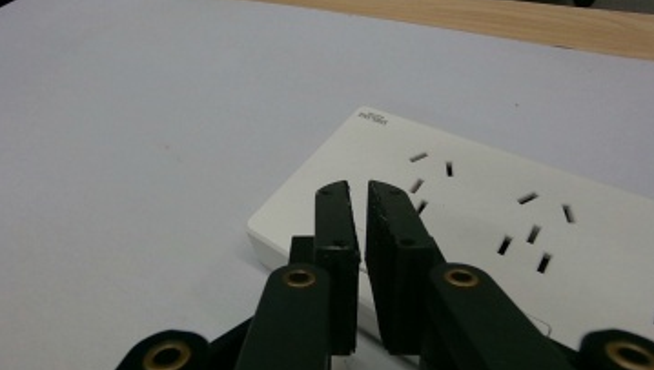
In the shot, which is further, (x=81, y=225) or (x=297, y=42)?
(x=297, y=42)

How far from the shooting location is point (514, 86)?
0.223 metres

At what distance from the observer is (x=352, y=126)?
0.182 meters

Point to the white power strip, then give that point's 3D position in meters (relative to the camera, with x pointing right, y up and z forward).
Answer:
(523, 236), at (0.066, -0.017, 0.133)

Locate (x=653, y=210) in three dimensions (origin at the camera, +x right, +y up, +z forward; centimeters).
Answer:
(10.9, -0.9, 13.2)

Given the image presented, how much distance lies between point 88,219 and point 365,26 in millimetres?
221

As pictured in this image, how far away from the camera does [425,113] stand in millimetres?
219

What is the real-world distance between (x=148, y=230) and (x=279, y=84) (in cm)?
12.4

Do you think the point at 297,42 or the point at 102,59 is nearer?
the point at 297,42

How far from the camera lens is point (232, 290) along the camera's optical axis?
16.3 centimetres

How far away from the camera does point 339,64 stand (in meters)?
0.263

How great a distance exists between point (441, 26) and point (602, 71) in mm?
130

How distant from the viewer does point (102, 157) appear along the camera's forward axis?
23.4cm

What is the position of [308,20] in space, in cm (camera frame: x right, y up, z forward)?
(-1.4, 12.8, 31.0)

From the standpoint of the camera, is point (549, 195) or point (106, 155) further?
point (106, 155)

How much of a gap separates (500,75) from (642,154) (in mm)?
83

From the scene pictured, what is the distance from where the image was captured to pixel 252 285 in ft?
0.536

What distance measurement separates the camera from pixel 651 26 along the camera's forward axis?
276 mm
